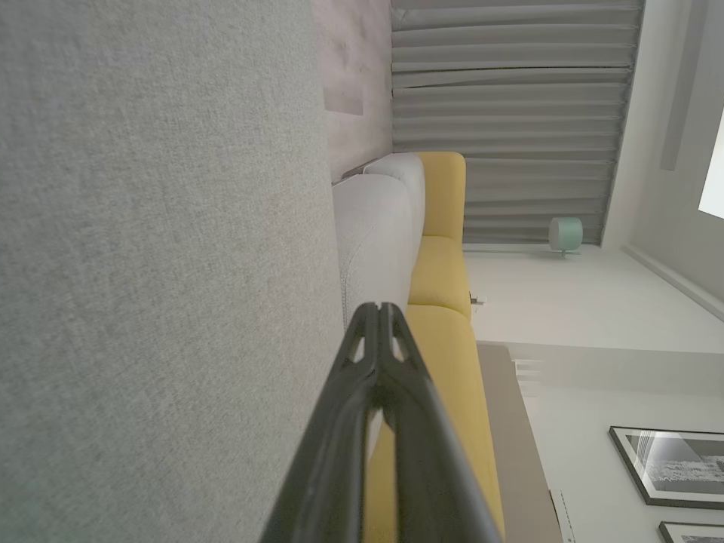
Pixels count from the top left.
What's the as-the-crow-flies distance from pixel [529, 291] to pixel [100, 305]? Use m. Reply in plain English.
Measured in 3D, the distance from pixel [529, 291] to pixel [100, 305] is 2.79 meters.

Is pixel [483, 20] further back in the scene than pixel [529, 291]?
yep

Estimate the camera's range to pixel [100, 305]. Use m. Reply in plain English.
From the lens, pixel [100, 305] is about 0.12 meters away.

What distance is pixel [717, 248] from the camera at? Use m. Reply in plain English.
The estimated depth of pixel [717, 248] from the camera is 2.34 meters.

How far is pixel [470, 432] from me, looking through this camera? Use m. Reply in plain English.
In camera coordinates, pixel [470, 432] has a depth of 1.02 meters.

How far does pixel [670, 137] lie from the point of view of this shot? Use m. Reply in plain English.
Measured from the camera, pixel [670, 137] is 2.90 meters away.

